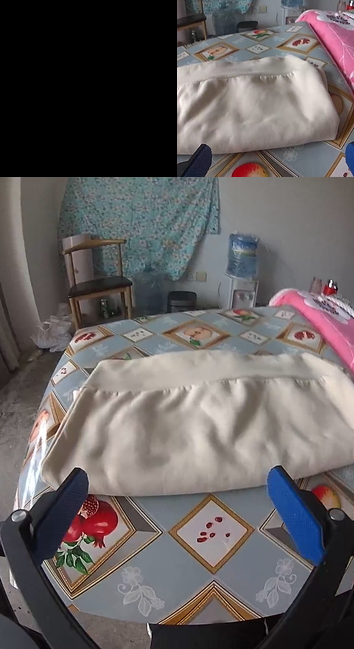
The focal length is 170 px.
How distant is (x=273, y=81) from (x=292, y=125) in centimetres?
13.3

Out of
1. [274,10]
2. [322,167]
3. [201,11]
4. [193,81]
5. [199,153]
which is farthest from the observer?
[274,10]

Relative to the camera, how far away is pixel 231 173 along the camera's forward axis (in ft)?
0.71

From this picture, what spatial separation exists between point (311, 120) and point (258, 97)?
4.36 inches

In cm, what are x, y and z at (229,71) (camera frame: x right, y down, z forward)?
(-8.0, -3.8, 36.2)

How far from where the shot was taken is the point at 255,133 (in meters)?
0.23

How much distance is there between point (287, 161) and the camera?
0.23 meters

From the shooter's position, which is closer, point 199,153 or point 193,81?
point 199,153

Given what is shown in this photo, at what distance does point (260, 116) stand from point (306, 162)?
10.7cm

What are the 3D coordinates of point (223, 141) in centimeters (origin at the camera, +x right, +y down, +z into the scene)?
(-6.2, 7.6, 22.7)

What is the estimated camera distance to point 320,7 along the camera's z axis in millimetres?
1816

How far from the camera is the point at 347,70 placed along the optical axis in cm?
40.2

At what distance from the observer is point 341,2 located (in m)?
1.01

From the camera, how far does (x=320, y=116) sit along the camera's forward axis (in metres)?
0.25

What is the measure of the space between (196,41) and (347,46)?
1.77 m

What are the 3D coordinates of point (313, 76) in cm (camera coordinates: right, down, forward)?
(9.6, -2.5, 32.1)

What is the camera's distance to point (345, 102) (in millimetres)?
296

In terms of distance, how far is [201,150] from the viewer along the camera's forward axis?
98mm

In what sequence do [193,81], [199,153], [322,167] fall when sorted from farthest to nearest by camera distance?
[193,81], [322,167], [199,153]

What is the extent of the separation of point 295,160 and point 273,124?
6.3 centimetres

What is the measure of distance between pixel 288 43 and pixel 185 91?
0.37 m

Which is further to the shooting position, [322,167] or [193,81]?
[193,81]

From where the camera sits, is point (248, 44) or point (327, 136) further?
point (248, 44)
